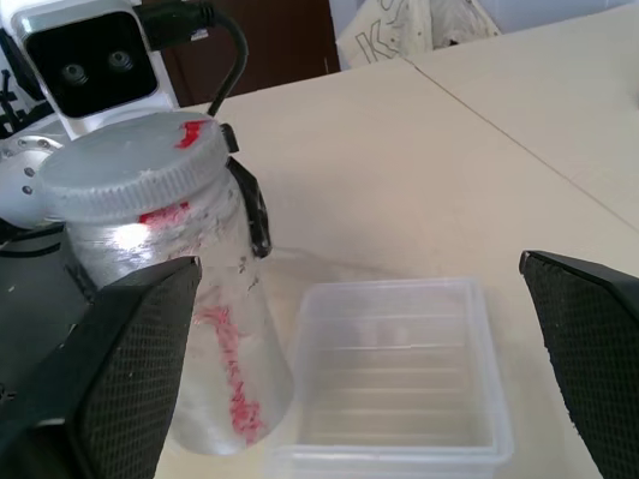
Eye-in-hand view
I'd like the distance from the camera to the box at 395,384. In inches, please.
approx. 10.0 in
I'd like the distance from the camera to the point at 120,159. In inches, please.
approx. 5.0 in
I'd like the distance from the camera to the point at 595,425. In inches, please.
approx. 3.0 in
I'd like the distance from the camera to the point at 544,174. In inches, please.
approx. 15.4 in
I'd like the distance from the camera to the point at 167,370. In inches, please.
approx. 3.2 in
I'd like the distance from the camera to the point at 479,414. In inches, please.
approx. 9.1 in
